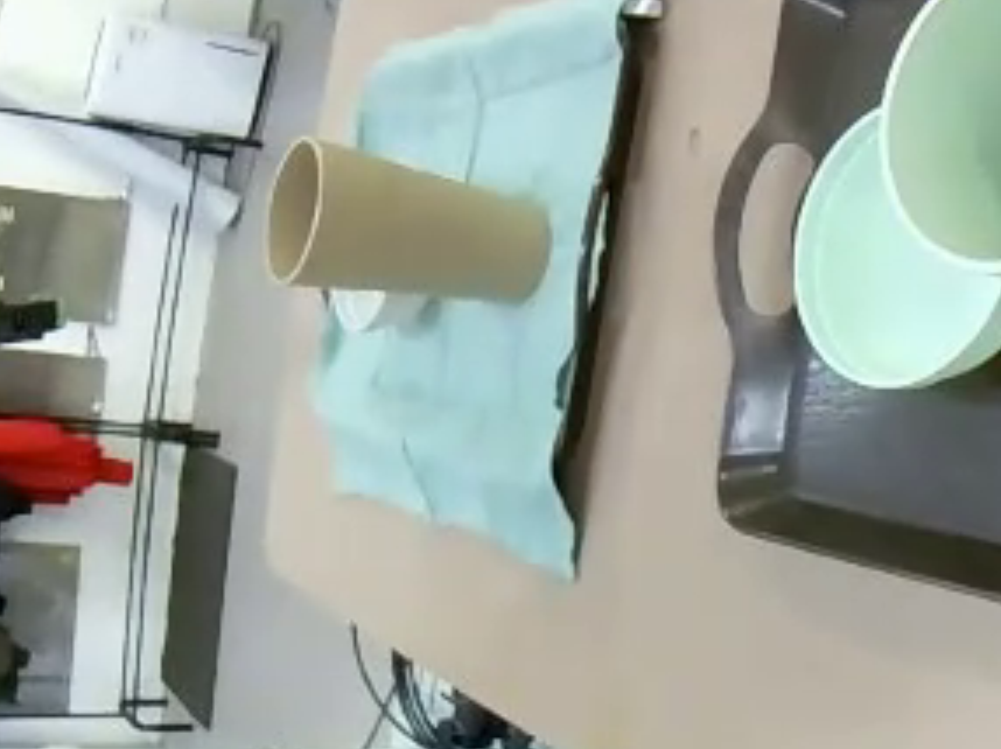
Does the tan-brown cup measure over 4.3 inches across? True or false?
false
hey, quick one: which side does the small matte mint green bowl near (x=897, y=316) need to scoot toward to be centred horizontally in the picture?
left
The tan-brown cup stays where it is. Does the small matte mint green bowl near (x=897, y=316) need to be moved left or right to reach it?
left
